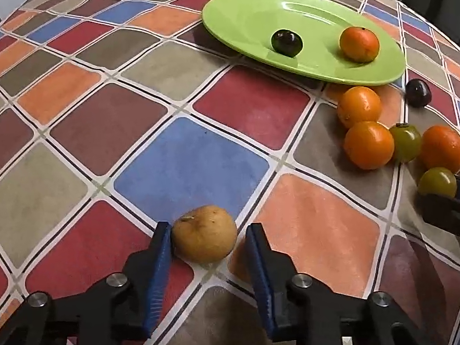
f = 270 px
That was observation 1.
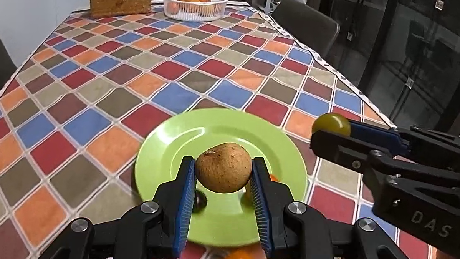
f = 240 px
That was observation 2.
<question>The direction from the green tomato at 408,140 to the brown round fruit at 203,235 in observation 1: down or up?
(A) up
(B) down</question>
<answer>(B)</answer>
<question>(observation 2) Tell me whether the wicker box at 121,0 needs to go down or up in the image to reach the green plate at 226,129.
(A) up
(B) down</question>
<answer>(B)</answer>
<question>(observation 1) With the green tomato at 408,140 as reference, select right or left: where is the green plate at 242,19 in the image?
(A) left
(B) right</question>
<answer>(A)</answer>
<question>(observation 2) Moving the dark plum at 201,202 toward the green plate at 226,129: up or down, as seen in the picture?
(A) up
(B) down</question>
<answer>(A)</answer>
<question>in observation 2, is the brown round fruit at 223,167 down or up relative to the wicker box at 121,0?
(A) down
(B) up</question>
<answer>(A)</answer>
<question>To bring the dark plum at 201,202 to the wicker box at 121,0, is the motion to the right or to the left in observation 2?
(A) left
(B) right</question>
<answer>(A)</answer>
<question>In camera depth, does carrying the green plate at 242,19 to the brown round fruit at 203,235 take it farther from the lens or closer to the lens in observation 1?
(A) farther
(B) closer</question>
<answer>(B)</answer>
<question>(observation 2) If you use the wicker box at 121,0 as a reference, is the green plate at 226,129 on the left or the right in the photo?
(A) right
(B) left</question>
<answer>(A)</answer>
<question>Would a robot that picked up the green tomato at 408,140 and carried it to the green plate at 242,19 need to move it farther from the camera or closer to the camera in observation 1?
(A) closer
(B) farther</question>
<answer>(B)</answer>
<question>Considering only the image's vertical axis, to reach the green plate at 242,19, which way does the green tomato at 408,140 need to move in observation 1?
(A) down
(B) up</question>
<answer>(B)</answer>
